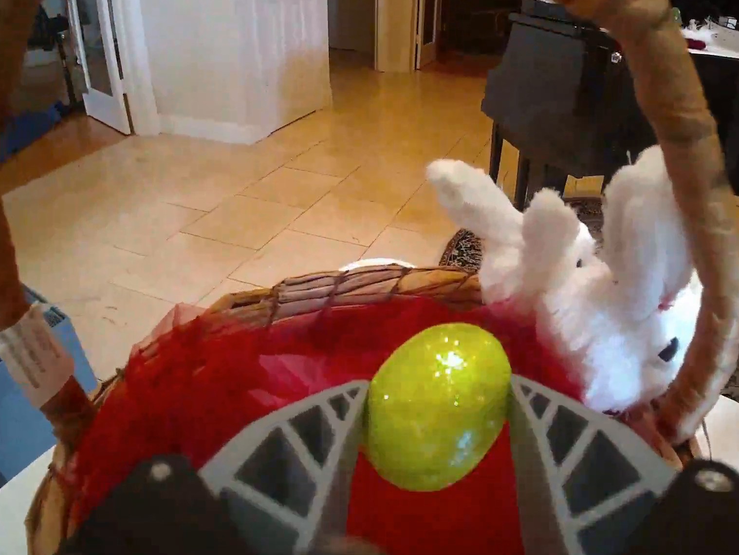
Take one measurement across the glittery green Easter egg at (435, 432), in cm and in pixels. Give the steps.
Actual span ~ 4.2 cm
Opposite edges: (431, 491), (443, 324)
Span in the image = sqrt((443 - 431)**2 + (491 - 324)**2) = 167 px
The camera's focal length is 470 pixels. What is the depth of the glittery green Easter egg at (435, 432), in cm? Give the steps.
Distance = focal length * actual span / span in the image = 470 * 4.2 / 167 = 11.8 cm
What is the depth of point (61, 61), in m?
3.154
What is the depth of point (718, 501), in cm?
6.3
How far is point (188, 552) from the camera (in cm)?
6.0
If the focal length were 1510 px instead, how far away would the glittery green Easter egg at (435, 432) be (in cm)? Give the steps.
Distance = focal length * actual span / span in the image = 1510 * 4.2 / 167 = 38.0 cm
